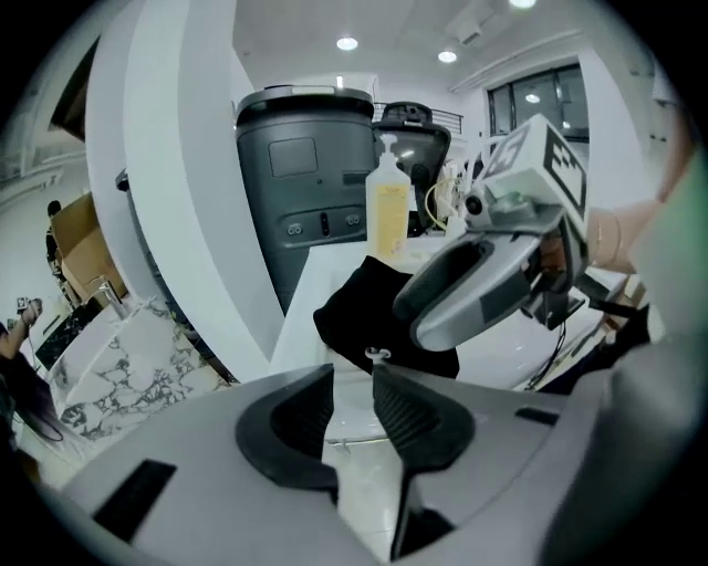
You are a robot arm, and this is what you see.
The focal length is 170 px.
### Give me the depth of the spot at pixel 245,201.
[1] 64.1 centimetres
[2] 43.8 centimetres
[2] 43.8 centimetres

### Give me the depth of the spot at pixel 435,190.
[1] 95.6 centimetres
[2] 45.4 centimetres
[1] 95.6 centimetres

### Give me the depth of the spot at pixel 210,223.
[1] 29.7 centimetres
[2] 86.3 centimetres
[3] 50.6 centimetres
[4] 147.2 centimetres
[1] 29.7 centimetres

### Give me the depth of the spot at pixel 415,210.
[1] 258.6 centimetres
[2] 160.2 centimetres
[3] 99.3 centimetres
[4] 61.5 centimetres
[3] 99.3 centimetres

